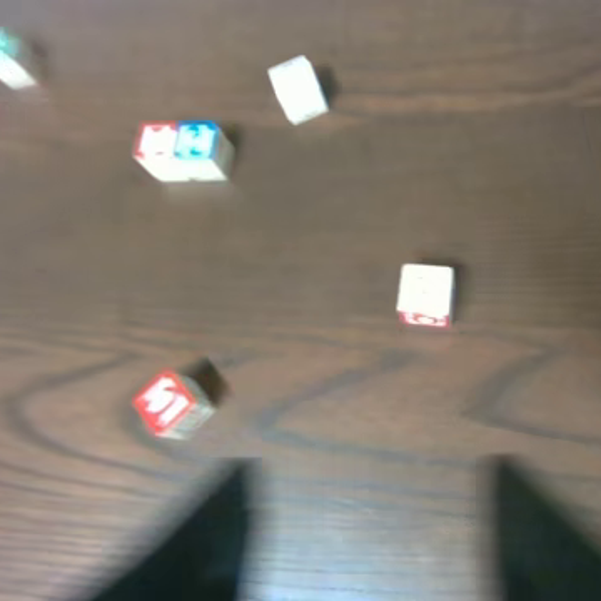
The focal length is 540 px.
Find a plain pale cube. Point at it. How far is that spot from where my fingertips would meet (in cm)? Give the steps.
Where the fingertips would meet: pixel (362, 497), depth: about 9.5 cm
Plain pale cube: pixel (299, 94), depth: about 40.2 cm
Forward = object depth - fingertip depth = 40.2 - 9.5 = 30.7 cm
Right of the fingertips: about -4.8 cm
Down from the fingertips: about -18.6 cm
Straight-line distance = sqrt(forward^2 + right^2 + down^2) = sqrt(30.7^2 + (-4.8)^2 + (-18.6)^2) = 36.2 cm
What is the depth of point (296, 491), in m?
0.331
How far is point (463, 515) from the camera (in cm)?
30.9
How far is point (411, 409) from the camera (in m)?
0.333
